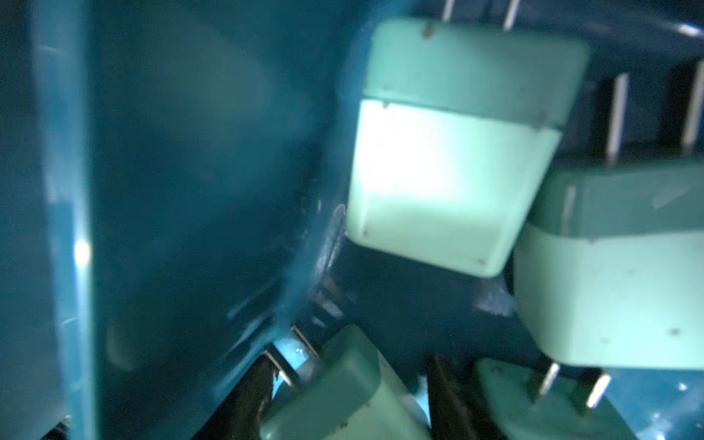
the surface at column 323, row 289 or the surface at column 395, row 169 nearer camera:
surface at column 395, row 169
deeper of the surface at column 576, row 134 and the surface at column 447, row 316:
surface at column 447, row 316
the surface at column 330, row 250 observed depth (cm):
9.3
range to the surface at column 463, row 352 (cm):
9.1
camera range to the surface at column 618, row 387 (cm):
8.2
